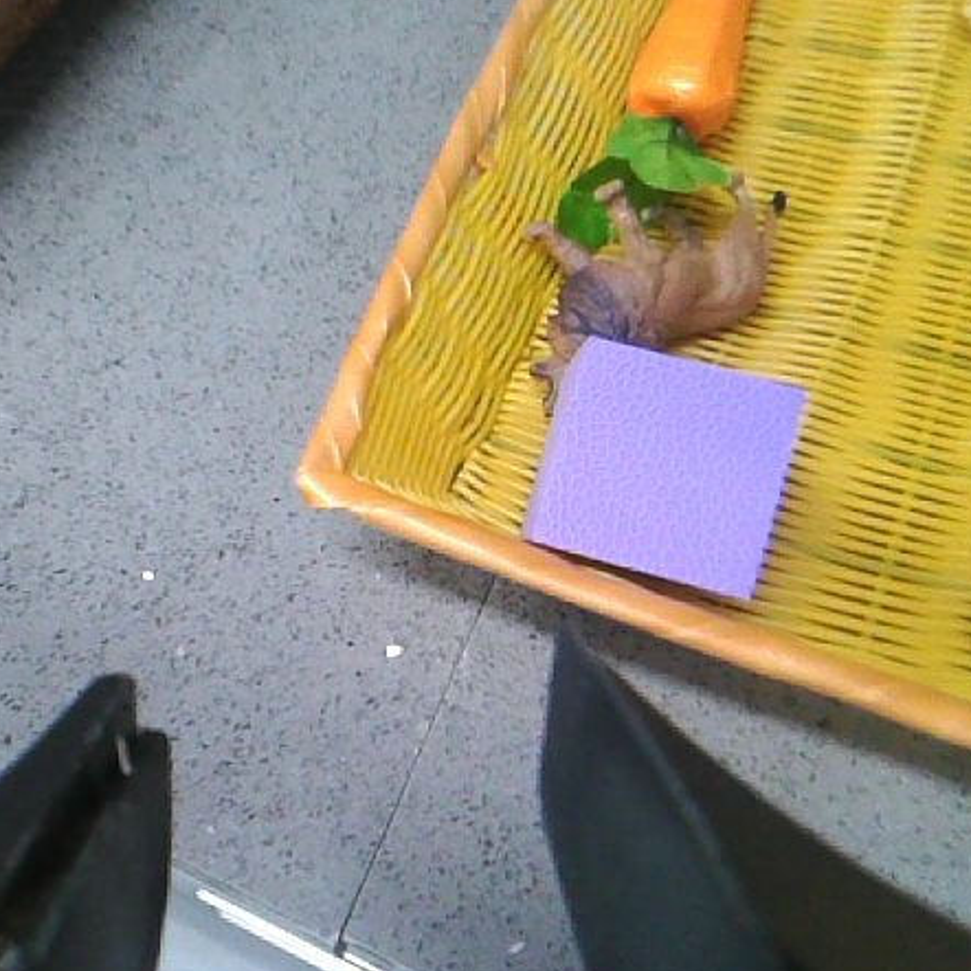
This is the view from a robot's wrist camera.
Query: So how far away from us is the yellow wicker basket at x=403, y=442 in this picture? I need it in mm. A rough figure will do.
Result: 341
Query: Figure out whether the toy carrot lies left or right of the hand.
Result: right
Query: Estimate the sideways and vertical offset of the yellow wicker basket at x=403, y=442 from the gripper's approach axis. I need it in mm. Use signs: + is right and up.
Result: 19, -47
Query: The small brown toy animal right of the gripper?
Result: Yes.
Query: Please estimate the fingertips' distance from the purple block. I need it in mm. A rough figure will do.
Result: 202
